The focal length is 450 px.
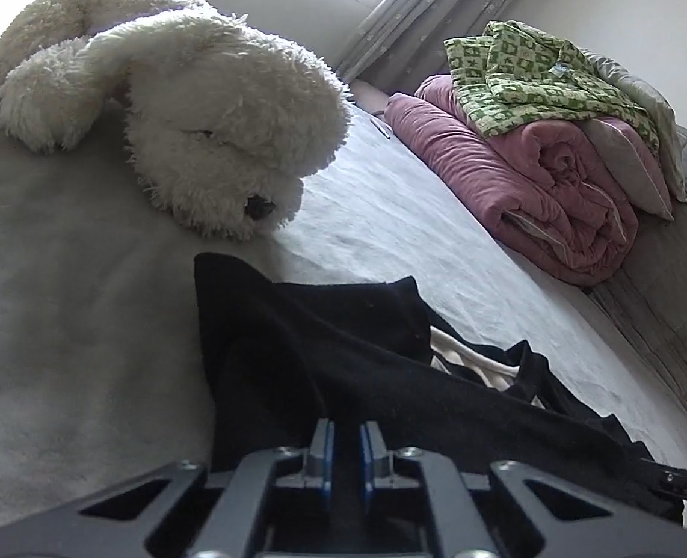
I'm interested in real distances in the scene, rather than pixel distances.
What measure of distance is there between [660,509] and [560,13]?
228.2 centimetres

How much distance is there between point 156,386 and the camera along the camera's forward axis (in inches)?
5.18

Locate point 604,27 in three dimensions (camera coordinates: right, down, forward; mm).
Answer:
(1125, -1133, 1494)

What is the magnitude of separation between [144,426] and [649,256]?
47.63 inches

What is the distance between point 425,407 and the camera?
0.633 ft

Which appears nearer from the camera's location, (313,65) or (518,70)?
(313,65)

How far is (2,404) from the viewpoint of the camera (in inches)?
3.60

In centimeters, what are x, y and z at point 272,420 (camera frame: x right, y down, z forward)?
(-2.3, 4.4, 13.6)

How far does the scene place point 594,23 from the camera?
154.8cm

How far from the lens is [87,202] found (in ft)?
0.598

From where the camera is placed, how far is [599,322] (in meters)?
0.825

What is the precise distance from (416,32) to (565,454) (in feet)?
7.289

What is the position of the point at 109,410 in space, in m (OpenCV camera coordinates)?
(-0.068, 0.037, 0.114)

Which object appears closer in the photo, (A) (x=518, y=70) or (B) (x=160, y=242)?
(B) (x=160, y=242)

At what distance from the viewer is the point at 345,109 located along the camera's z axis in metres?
0.246

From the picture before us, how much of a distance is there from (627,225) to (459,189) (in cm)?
47.6

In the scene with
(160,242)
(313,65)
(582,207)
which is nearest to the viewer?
(160,242)

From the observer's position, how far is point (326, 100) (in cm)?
23.0

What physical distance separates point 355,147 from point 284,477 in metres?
0.667

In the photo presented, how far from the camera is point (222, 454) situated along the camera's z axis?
0.122 m

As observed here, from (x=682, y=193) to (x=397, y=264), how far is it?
1.101 m

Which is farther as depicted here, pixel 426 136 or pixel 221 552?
pixel 426 136

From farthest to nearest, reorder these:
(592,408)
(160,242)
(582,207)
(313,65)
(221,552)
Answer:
1. (582,207)
2. (592,408)
3. (313,65)
4. (160,242)
5. (221,552)
